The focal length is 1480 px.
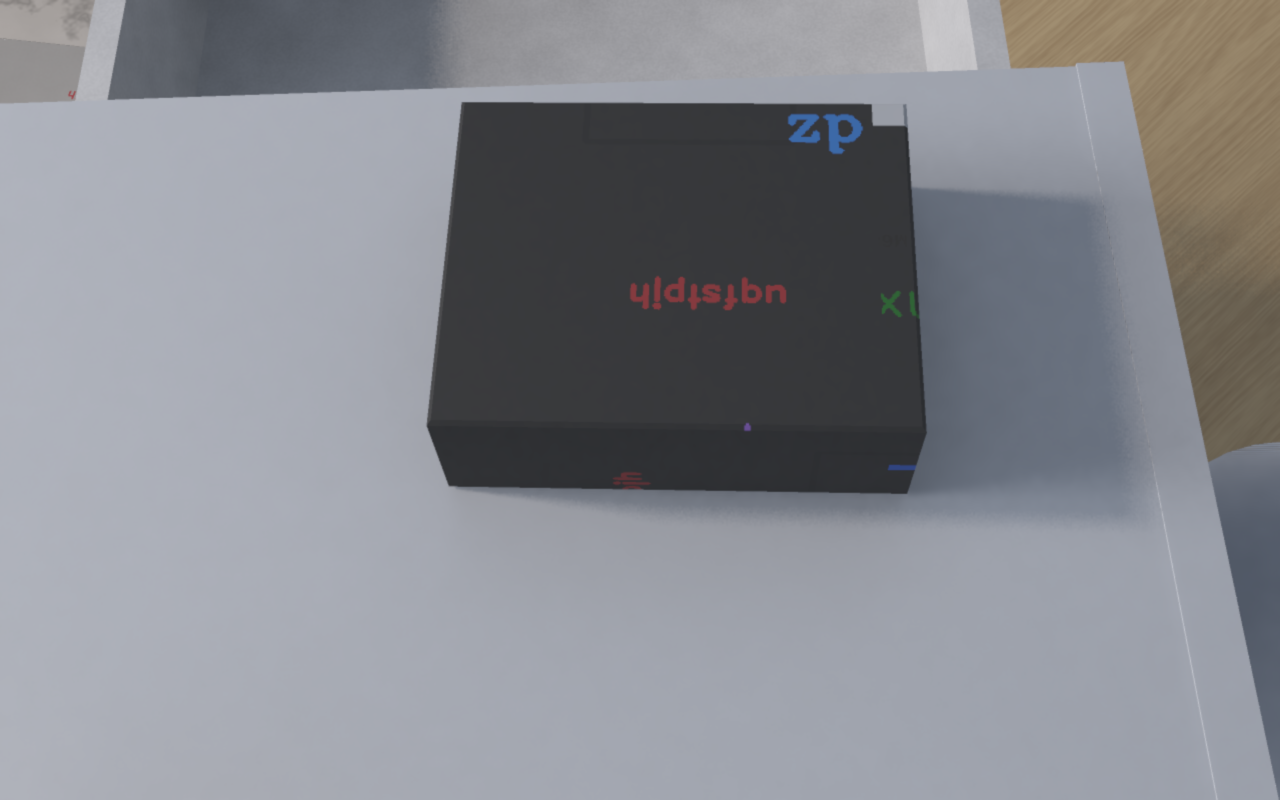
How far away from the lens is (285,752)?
0.26 metres

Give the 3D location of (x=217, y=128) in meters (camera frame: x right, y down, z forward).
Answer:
(-0.094, -0.060, 0.328)

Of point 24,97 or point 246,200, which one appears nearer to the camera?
point 246,200

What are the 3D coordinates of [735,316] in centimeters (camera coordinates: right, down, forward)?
(1.7, -1.5, 26.9)

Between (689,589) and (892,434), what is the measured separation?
0.159 ft

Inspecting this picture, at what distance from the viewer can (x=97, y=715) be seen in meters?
0.27

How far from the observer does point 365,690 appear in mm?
269

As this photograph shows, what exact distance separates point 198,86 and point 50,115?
0.11m

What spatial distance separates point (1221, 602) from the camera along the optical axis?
27.0cm

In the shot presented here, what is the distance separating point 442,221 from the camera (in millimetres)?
315

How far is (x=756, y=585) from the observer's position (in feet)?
0.90

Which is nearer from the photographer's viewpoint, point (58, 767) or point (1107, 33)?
point (58, 767)

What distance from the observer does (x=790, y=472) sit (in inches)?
10.82

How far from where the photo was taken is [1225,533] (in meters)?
0.36

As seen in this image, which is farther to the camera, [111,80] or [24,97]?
[24,97]

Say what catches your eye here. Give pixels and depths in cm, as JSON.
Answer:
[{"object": "box", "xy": [680, 299], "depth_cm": 27.1}]

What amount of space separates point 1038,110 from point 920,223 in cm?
4.0

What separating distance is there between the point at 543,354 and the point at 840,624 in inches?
2.89
